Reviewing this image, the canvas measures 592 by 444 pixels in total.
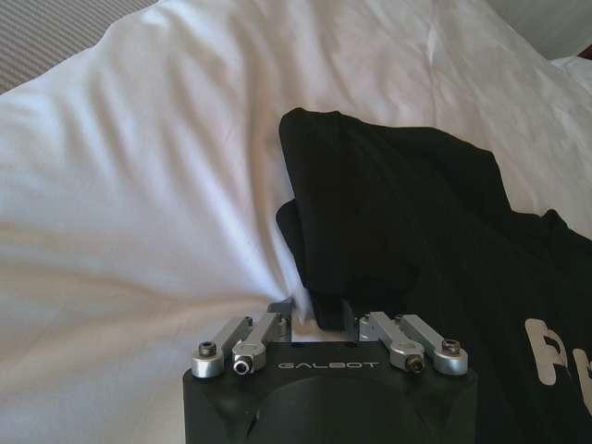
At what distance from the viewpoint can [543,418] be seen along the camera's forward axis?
0.756ft

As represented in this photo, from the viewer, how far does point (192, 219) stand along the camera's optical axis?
7.72 inches

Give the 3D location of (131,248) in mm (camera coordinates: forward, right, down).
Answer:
(174, -79, 10)

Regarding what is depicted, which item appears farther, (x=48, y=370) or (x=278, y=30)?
(x=278, y=30)

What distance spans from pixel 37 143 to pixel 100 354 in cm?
10.9

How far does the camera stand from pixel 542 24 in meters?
2.846

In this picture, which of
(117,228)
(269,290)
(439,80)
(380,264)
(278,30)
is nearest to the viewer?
(117,228)

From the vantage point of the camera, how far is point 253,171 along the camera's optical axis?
22.8cm

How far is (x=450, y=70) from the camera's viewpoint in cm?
56.2

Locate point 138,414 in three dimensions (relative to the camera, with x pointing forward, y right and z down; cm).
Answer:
(13.9, -6.1, 7.2)

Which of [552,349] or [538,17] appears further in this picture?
[538,17]

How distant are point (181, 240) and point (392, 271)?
0.128 meters

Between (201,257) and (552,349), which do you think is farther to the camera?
(552,349)

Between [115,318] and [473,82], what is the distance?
0.647 meters

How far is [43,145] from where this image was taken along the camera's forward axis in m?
0.177

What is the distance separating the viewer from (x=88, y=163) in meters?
0.182

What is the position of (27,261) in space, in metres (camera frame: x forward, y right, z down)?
(0.146, -0.109, 0.014)

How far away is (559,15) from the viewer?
2.782 metres

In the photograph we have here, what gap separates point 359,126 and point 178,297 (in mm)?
217

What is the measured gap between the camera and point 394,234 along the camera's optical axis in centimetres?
24.9

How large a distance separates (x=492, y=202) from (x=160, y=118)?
1.039ft

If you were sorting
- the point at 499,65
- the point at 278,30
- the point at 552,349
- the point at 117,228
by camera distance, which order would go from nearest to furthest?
the point at 117,228, the point at 552,349, the point at 278,30, the point at 499,65
